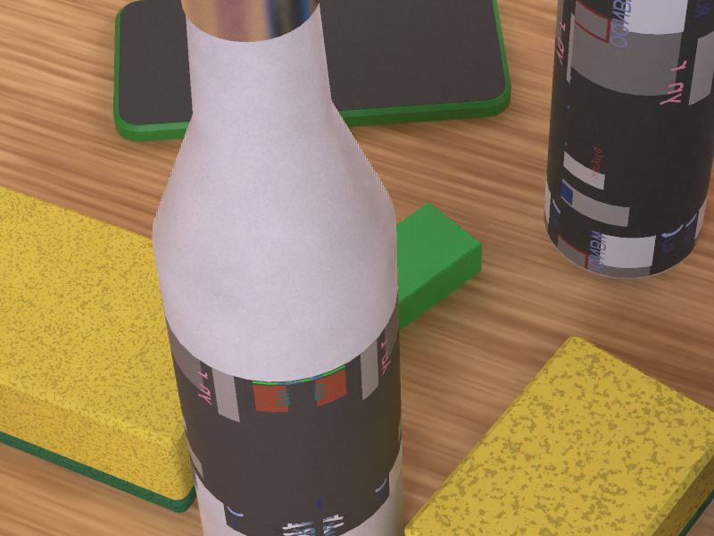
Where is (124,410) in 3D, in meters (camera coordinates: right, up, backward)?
(-0.068, -0.042, -0.554)

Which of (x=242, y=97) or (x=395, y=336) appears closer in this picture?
(x=242, y=97)

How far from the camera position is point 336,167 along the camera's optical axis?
43.5cm

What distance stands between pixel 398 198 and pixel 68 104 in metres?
0.129

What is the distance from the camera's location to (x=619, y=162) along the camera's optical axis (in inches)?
22.89

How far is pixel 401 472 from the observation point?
54.0cm

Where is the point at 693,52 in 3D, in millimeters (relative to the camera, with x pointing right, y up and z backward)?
(97, 62, -548)

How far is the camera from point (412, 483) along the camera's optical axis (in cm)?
58.0

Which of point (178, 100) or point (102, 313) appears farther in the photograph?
point (178, 100)

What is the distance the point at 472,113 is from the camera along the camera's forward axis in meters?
0.674

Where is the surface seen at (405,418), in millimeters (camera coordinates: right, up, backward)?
(15, -47, -595)

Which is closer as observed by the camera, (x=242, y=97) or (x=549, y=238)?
(x=242, y=97)

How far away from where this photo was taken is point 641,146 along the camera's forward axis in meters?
0.575

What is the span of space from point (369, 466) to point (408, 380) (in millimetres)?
100

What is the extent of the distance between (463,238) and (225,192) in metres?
0.203

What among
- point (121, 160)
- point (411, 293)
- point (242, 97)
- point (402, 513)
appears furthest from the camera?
point (121, 160)

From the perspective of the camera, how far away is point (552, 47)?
2.297 feet

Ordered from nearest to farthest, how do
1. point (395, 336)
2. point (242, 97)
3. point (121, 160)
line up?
point (242, 97) → point (395, 336) → point (121, 160)

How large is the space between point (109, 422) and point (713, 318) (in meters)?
0.201

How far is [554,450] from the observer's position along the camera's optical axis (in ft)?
1.787

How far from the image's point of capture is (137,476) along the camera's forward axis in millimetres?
568

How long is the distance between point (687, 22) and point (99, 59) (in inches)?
9.93
